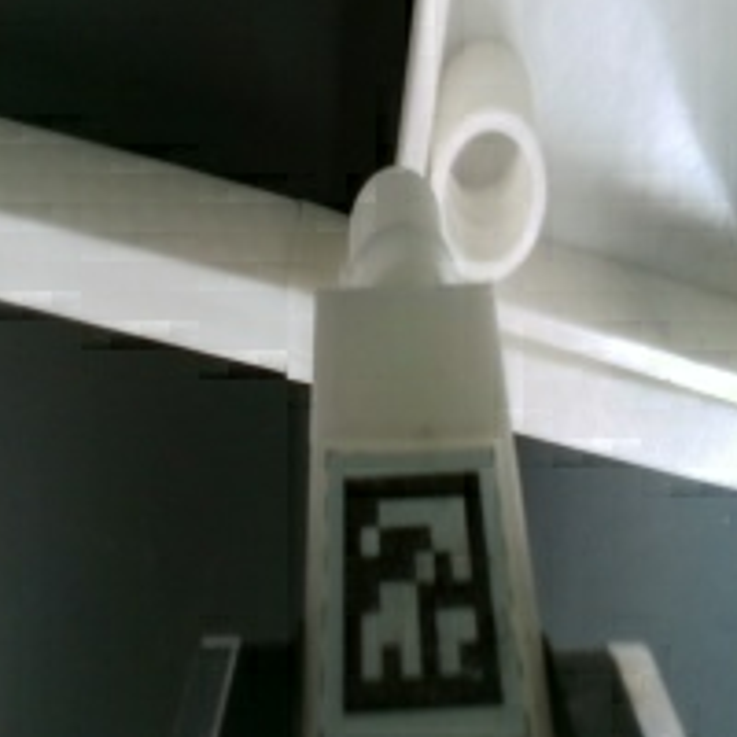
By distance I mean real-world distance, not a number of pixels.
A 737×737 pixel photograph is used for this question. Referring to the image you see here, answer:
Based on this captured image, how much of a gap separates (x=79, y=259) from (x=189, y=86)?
0.047 meters

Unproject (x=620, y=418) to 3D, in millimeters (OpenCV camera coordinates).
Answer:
(86, 10, 198)

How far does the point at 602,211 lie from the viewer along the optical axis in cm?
20.1

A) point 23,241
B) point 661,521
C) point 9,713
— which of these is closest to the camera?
point 23,241

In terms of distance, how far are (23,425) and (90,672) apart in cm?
10.7

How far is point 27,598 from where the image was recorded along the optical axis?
1.010ft

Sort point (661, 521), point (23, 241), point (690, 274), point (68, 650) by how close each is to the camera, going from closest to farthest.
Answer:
1. point (23, 241)
2. point (690, 274)
3. point (661, 521)
4. point (68, 650)

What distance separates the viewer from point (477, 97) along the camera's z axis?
167 mm

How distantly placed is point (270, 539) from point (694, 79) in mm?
203

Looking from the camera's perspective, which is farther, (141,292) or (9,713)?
(9,713)

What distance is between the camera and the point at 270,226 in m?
0.199

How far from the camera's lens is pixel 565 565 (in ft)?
0.895

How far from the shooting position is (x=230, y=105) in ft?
0.644

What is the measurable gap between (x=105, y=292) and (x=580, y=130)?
157 millimetres

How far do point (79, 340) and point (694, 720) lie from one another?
1.061 feet

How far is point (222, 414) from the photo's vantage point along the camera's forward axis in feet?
0.822

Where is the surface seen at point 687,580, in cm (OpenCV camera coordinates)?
(15.0, 5.6, 27.1)

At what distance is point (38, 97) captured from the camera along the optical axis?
200 millimetres

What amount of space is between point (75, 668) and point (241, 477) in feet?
0.462

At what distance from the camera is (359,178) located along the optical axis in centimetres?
20.3

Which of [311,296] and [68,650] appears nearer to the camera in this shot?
[311,296]

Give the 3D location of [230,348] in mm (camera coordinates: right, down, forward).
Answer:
(-46, -4, 194)

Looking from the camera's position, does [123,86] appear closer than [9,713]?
Yes
